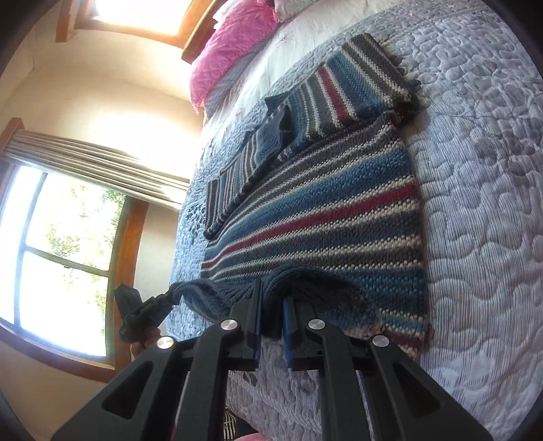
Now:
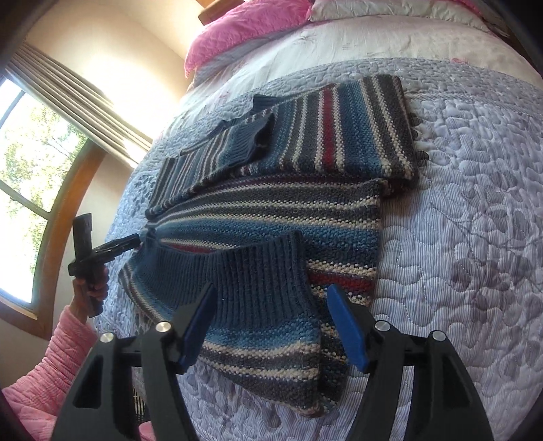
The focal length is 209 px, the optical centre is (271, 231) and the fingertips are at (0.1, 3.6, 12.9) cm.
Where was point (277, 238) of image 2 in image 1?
[326, 191]
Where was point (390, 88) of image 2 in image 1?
[365, 43]
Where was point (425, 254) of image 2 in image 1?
[449, 149]
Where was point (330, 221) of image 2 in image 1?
[362, 158]
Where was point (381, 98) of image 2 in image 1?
[362, 54]
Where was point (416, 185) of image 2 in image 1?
[419, 105]
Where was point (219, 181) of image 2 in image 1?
[262, 175]
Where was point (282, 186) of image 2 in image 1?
[316, 153]
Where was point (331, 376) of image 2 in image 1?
[410, 286]
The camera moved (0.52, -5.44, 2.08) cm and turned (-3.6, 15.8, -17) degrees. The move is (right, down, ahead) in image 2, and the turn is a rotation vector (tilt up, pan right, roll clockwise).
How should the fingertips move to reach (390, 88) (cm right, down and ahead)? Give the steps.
Match in image 1: (365, 43)
Lens distortion: too large to triangulate
Depth ≈ 18.3 cm
Right of the camera ≈ 14.8 cm
Down from the camera ≈ -17.9 cm
From the fingertips = (right, down, depth) - fingertips = (14.8, -17.9, 18.3) - (0.1, 3.6, 12.9) = (14.7, -21.5, 5.4) cm
Between the fingers? no
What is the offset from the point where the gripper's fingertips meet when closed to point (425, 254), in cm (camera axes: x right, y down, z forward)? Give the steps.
Match in image 1: (449, 149)
Lens distortion: too large to triangulate
Depth ≈ 13.3 cm
Right of the camera ≈ 12.3 cm
Down from the camera ≈ 1.8 cm
From the fingertips = (right, down, depth) - fingertips = (12.3, 1.8, 13.3) - (0.1, 3.6, 12.9) = (12.2, -1.8, 0.4) cm
Between the fingers? no
